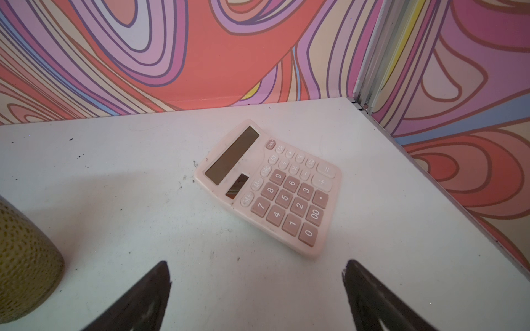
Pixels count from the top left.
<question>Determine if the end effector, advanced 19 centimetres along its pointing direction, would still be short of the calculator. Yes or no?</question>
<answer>no</answer>
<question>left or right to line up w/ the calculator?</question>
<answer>right</answer>
